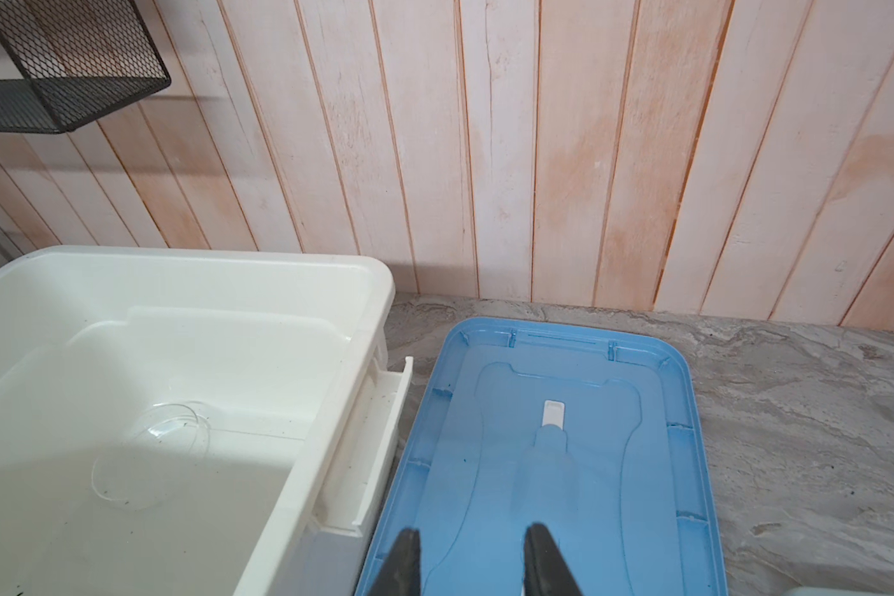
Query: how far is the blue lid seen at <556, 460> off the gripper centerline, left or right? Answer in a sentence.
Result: Taken left-right from the claw, the blue lid seen at <556, 460> is located 7.7cm to the right.
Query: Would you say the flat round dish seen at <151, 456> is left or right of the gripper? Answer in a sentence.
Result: Relative to the gripper, the flat round dish seen at <151, 456> is on the left.
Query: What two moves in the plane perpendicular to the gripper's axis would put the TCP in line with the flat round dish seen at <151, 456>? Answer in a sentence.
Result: The sideways and vertical offset from the gripper's axis to the flat round dish seen at <151, 456> is 29.7cm to the left and 21.3cm down.
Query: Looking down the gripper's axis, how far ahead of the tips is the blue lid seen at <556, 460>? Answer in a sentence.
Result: The gripper's remaining advance to be level with the blue lid seen at <556, 460> is 20.8cm.
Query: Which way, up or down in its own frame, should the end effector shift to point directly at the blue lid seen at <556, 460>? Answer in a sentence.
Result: In the gripper frame, the vertical direction toward the blue lid seen at <556, 460> is down.
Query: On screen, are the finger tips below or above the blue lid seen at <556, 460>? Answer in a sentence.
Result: The finger tips appear below the blue lid seen at <556, 460> in the 2D image.
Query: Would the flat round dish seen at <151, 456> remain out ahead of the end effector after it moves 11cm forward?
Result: yes
